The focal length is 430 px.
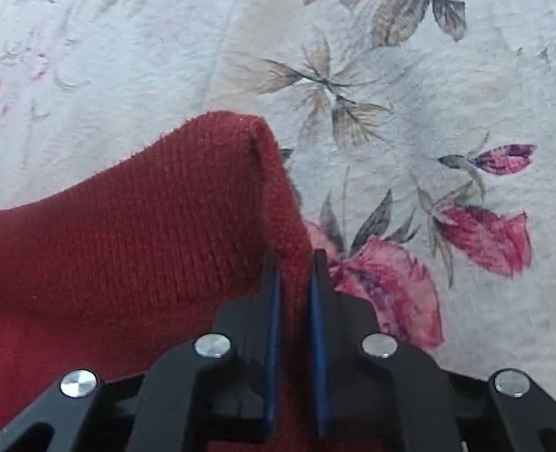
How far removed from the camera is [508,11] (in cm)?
14.7

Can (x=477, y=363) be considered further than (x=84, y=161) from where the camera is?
No

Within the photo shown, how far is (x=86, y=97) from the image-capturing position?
0.974ft

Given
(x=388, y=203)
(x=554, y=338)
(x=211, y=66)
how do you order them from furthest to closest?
(x=211, y=66)
(x=388, y=203)
(x=554, y=338)

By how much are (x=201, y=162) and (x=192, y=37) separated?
145mm

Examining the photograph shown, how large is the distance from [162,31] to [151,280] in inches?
7.57

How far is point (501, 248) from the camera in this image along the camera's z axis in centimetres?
13.6

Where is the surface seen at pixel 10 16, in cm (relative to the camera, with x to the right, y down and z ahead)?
(-36.3, -26.1, 44.0)

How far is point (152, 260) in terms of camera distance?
0.156 metres

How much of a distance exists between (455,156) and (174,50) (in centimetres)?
19.2

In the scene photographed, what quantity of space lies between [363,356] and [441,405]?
1.9 centimetres

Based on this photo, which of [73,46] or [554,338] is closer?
[554,338]

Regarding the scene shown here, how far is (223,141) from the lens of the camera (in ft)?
0.461

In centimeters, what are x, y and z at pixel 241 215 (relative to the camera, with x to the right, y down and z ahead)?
(-1.2, -0.3, 14.1)

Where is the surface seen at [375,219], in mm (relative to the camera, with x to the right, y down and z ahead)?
(38, -2, 166)

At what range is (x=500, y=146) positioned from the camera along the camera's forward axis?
0.142 meters

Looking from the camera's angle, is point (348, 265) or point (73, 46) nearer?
point (348, 265)

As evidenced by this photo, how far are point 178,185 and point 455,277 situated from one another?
0.104 metres

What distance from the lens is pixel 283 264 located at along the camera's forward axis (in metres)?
0.113

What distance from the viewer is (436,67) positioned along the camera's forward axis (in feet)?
0.529

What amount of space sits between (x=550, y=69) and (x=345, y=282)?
0.118 metres

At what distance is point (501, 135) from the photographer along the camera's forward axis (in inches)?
5.59

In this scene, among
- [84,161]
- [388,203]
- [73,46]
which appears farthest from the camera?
[73,46]
